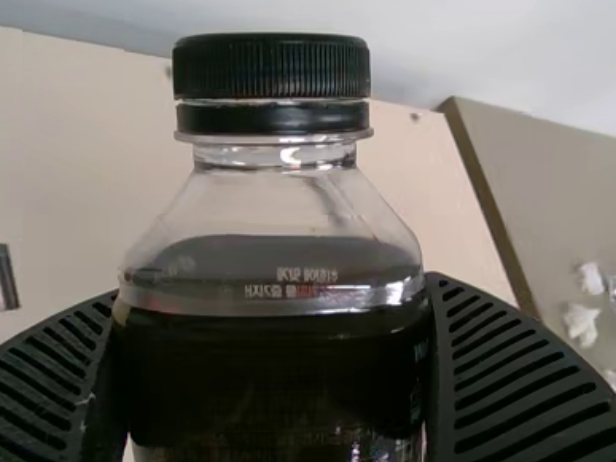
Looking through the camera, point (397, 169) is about 74.3 cm away.
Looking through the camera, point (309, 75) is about 10.5 cm away.
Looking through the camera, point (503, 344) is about 10.3 cm away.
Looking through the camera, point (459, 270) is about 74.1 cm away.
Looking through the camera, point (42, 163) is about 49.5 cm away.
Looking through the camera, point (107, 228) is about 50.7 cm away.
